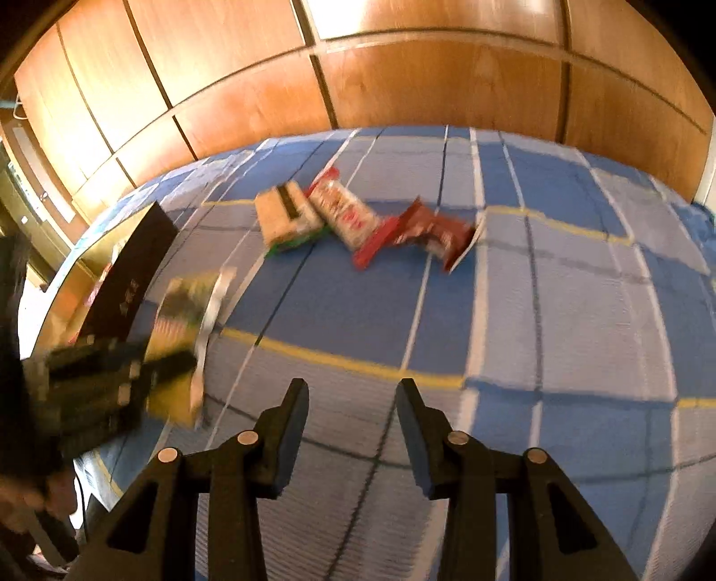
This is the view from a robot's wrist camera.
Q1. Relative to the camera, is the wrapper at (430, 230) nearer than the surface at (577, 415)? Answer yes or no.
A1. no

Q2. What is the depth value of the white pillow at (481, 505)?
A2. I can't answer that: there isn't a white pillow in the photo.

Q3. Looking at this photo, would you say the surface at (268, 132) is nearer to the camera than the surface at (432, 178)? Answer yes or no.
A3. no

Q4. Next: the surface at (505, 146) or the cracker pack at (284, 215), which is closer to the camera?
A4. Between the surface at (505, 146) and the cracker pack at (284, 215), the one that comes first in depth is the cracker pack at (284, 215).

Q5. Distance, the surface at (169, 230) to the surface at (246, 230)?
A5. In the real scene, the surface at (169, 230) and the surface at (246, 230) are separated by 5.1in, point to point.

